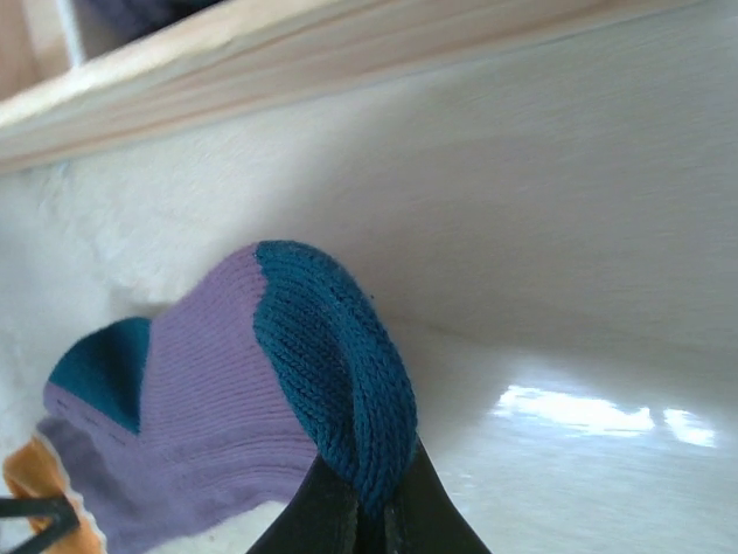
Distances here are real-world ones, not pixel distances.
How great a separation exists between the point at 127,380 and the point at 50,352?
0.10 metres

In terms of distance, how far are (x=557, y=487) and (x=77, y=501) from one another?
0.24 meters

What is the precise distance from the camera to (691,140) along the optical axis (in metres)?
0.09

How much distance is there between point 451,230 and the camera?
114mm

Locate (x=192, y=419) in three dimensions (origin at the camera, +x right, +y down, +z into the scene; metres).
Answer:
(-0.062, 0.050, 0.160)

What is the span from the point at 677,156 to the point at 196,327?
5.25 inches

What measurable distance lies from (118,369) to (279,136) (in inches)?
4.63

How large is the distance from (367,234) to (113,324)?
127 mm

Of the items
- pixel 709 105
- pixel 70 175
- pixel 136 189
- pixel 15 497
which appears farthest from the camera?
pixel 15 497

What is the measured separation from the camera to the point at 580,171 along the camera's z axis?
0.10 meters

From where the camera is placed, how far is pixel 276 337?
0.307 feet

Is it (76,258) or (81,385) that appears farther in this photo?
(76,258)

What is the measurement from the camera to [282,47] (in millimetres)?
79

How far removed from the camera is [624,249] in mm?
96

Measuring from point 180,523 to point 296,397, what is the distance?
0.16m

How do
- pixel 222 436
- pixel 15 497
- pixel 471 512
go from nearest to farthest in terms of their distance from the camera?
pixel 471 512 < pixel 222 436 < pixel 15 497

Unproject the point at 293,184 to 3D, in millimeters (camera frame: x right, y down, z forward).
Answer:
(-22, -27, 136)

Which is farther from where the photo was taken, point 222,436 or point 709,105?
point 222,436

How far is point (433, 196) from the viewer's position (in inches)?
4.50

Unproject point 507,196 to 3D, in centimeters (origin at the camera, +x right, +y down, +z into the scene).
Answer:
(3.2, -1.8, 10.5)

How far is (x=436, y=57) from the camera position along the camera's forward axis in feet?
0.32

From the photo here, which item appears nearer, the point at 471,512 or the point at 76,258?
the point at 471,512

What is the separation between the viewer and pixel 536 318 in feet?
0.36
